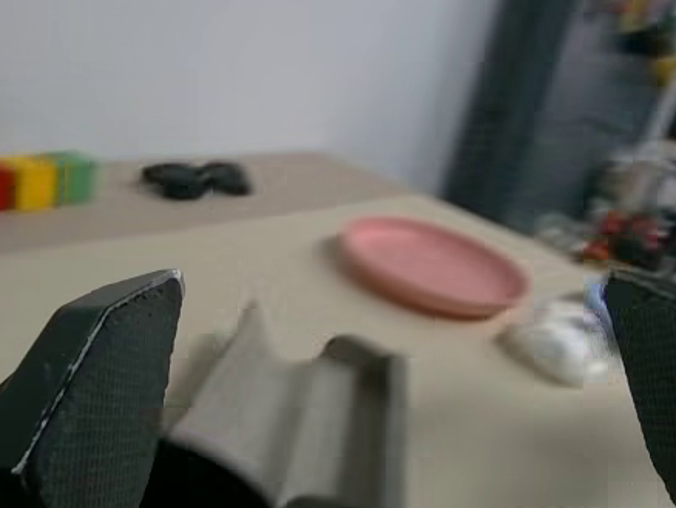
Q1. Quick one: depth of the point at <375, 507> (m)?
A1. It's roughly 0.270 metres from the lens.

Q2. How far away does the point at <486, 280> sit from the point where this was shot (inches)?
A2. It's roughly 25.4 inches from the lens.

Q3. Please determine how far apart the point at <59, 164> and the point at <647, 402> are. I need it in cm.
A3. approx 56.5 centimetres

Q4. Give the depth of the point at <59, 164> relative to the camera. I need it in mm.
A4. Maybe 555 millimetres.

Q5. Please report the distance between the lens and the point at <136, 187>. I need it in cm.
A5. Its depth is about 66.6 centimetres.

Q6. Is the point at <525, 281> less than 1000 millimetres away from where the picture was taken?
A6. yes

